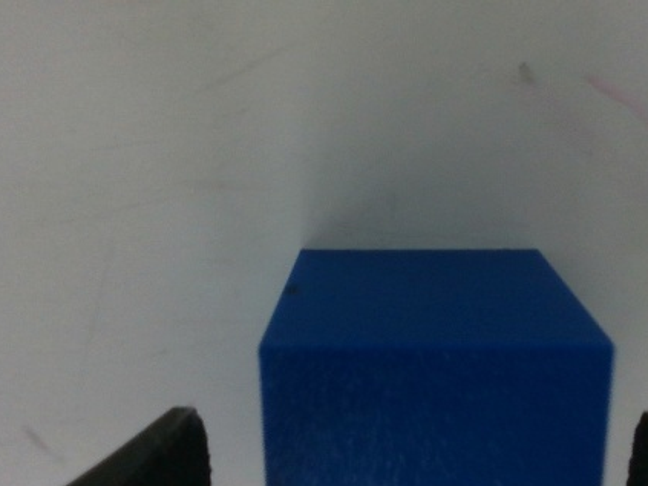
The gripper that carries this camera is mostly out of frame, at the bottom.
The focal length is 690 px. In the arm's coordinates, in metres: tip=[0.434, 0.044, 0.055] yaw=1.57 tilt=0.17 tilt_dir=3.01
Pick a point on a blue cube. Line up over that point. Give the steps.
Blue cube: pixel (432, 382)
Spot straight below the gripper: (415, 466)
Error right in the image ≈ 0.001 m
Error up in the image ≈ 0.020 m
Image right, in the arm's axes = (cos(yaw), sin(yaw)) = (cos(1.57), sin(1.57)) = (0.001, 1.000)
Image up, in the arm's axes = (-sin(yaw), cos(yaw)) = (-1.000, 0.001)
Move = error right × image right + error up × image up = 0.001 × (0.001, 1.000) + 0.020 × (-1.000, 0.001) = (-0.020, 0.001) m
New position = tip + move = (0.434, 0.044) + (-0.020, 0.001) = (0.414, 0.045) m
Length of the move = √((-0.020)² + 0.001²) = 0.02002 m
Lined up before moving (within 0.02 m)? 0.02002 ≥ 0.02, so no
